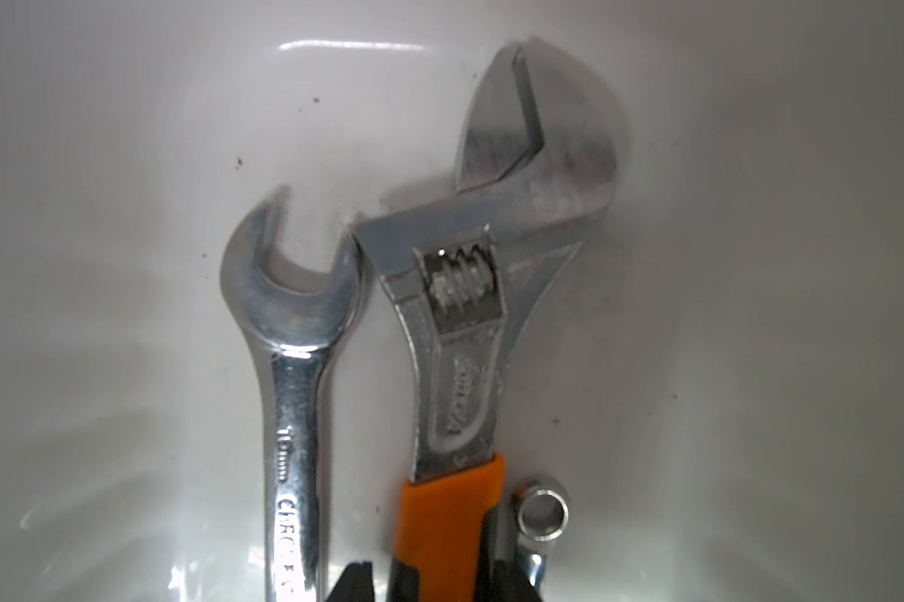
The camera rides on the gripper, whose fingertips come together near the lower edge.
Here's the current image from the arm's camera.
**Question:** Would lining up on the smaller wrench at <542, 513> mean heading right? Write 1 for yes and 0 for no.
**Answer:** 1

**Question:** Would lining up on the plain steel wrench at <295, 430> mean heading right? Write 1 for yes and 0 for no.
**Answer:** 0

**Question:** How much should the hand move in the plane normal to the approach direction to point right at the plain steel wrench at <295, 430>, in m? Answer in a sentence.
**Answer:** Move 0.032 metres left and 0.026 metres up.

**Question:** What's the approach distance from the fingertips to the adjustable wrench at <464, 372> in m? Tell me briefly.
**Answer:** 0.018 metres from the fingertips.

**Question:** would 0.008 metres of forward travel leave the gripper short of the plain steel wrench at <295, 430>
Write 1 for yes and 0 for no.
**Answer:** 1

